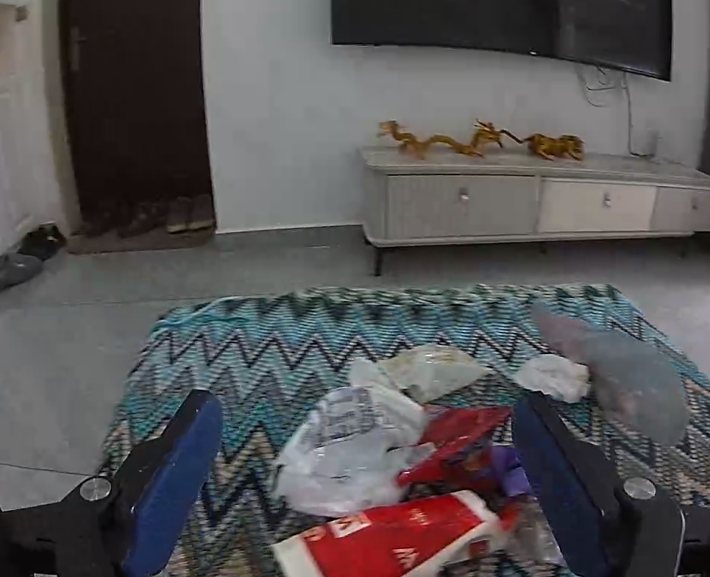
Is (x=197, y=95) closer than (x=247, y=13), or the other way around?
(x=247, y=13)

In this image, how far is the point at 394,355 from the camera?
1.469 feet

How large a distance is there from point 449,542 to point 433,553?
0.46 inches

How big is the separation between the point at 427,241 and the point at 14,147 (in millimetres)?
2067

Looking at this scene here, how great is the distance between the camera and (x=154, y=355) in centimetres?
43.3

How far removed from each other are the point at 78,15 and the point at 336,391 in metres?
2.58

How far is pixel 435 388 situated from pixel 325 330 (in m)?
0.15

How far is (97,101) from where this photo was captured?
202.3 centimetres

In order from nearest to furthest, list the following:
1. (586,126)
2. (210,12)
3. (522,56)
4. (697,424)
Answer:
(697,424) → (210,12) → (522,56) → (586,126)

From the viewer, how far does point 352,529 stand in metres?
0.24

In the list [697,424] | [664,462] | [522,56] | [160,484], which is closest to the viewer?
[160,484]

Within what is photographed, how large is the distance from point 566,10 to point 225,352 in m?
1.82

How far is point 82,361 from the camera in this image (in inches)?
47.13

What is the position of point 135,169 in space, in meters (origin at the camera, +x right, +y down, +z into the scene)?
(-1.210, -0.643, 2.220)

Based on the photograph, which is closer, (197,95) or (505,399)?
(505,399)

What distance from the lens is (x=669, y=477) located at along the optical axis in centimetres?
27.9

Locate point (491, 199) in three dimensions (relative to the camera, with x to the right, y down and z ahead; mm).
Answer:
(483, -315, 1533)

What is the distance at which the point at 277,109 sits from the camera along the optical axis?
62.56 inches

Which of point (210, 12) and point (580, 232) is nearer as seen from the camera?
point (210, 12)

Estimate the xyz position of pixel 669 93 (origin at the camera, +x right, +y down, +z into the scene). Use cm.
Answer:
(152.9, -94.6, 166.1)

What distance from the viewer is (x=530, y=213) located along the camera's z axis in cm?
157.6

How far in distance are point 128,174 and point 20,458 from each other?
5.851 ft

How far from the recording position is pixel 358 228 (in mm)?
1843
